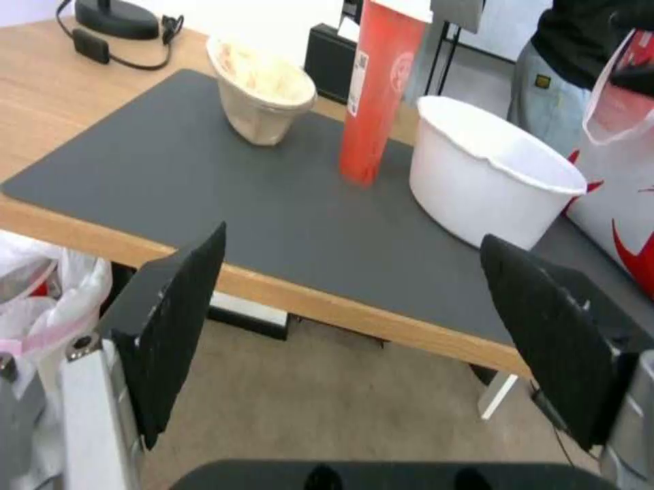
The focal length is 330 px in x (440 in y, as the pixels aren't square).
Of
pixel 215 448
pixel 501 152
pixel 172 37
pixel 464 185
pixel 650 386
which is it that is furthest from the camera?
pixel 215 448

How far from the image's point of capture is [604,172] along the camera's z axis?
1.701 ft

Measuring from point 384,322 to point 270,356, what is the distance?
3.351 ft

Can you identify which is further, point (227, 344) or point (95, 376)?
point (227, 344)

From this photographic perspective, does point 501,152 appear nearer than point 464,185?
No

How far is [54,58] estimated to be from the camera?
48.9cm

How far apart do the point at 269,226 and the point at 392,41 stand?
21.3 centimetres

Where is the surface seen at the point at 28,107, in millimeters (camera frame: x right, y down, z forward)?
(-343, -120, 381)

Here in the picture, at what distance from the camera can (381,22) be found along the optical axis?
0.375 meters

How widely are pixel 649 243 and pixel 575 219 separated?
0.133m

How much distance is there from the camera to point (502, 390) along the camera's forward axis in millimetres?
1314

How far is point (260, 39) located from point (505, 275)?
877mm

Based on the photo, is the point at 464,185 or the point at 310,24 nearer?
the point at 464,185

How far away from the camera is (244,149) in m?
0.451

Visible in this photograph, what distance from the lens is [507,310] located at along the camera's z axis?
0.111m

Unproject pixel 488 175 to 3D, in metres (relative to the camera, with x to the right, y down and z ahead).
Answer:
(0.188, -0.060, 0.380)

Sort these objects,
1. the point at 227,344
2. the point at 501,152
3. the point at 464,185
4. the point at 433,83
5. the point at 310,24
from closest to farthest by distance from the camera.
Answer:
the point at 464,185
the point at 501,152
the point at 310,24
the point at 227,344
the point at 433,83

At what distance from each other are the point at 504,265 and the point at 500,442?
145.7 cm

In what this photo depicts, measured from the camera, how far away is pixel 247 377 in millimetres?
1177

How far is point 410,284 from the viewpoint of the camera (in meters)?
0.343

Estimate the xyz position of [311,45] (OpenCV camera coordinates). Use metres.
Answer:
(-0.028, -0.313, 0.690)

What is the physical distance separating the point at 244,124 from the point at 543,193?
1.216 feet

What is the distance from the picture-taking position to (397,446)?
3.801 feet
